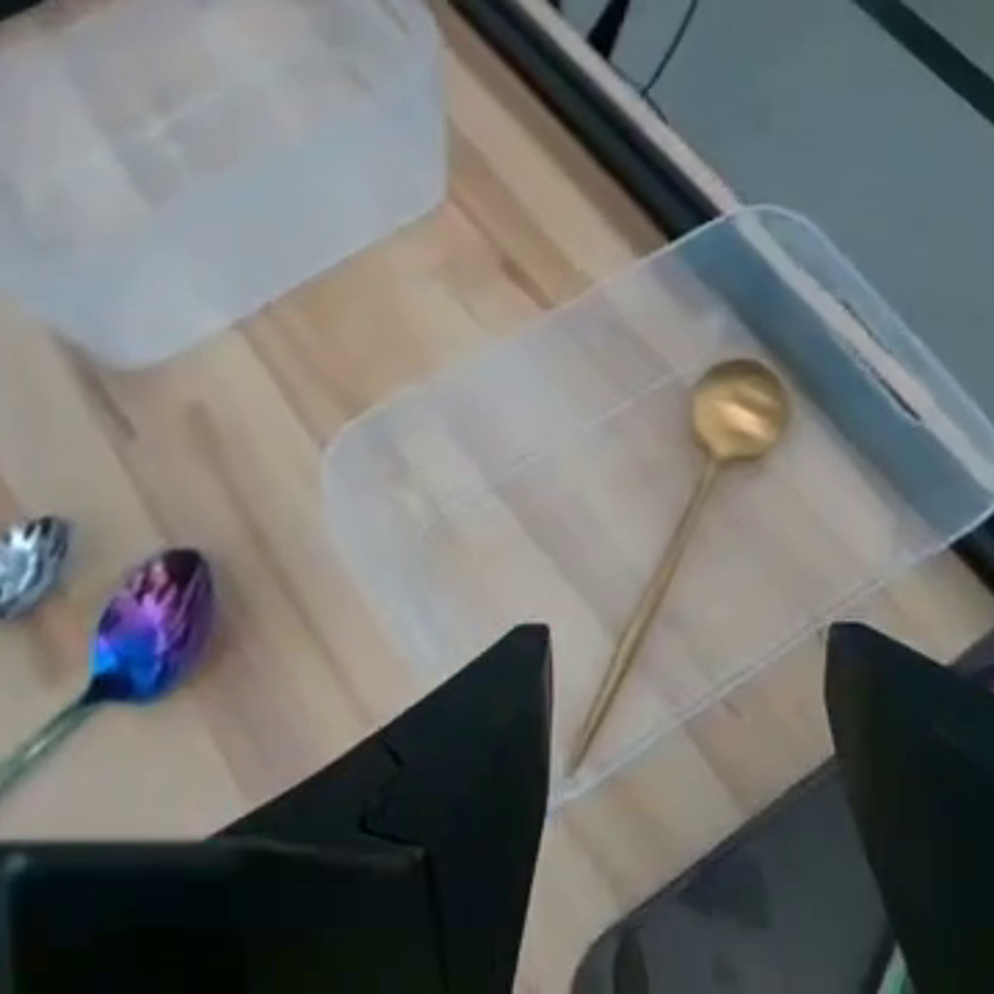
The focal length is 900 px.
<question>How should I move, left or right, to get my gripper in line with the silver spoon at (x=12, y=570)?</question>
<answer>Left</answer>
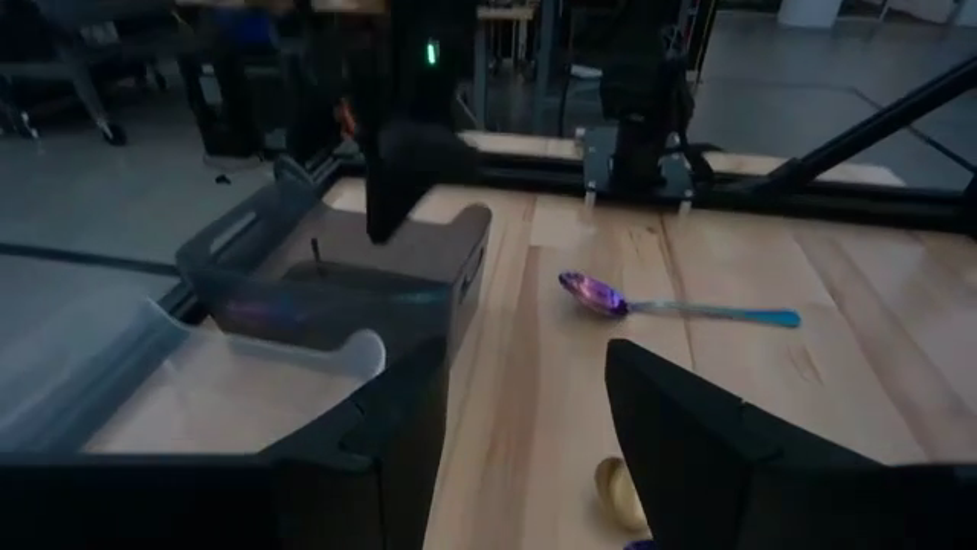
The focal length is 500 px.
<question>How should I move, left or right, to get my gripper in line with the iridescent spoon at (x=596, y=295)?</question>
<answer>Right</answer>
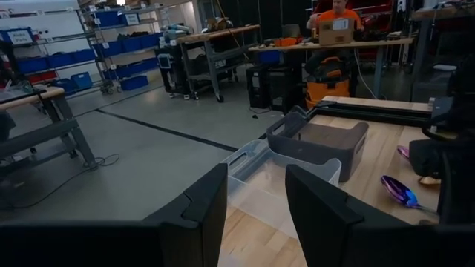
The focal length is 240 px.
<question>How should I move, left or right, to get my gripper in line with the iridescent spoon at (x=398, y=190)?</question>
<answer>Right</answer>
